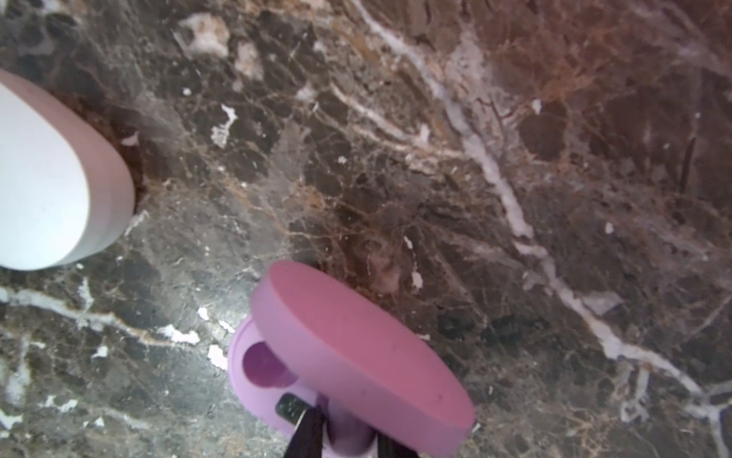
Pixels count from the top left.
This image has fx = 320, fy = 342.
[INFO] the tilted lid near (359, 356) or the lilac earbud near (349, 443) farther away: lilac earbud
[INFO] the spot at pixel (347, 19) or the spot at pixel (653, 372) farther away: spot at pixel (653, 372)
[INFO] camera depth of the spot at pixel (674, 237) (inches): 4.5
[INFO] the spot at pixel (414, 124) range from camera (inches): 4.2
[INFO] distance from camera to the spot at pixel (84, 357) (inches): 4.3
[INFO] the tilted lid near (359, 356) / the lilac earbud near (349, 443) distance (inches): 1.8
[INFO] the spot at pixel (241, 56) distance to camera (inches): 3.9
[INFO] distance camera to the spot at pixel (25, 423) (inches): 4.3
